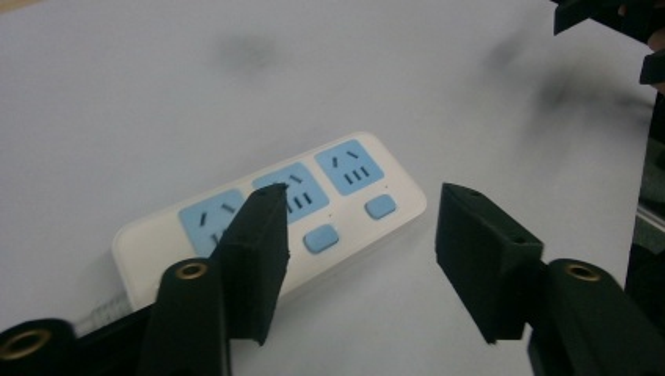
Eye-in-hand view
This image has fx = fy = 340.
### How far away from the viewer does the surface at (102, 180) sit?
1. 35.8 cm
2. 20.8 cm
2.

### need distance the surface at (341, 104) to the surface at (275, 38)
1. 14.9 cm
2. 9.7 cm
2.

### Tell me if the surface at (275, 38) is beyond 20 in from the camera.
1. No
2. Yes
1.

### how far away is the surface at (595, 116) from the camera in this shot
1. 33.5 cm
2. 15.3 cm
1.

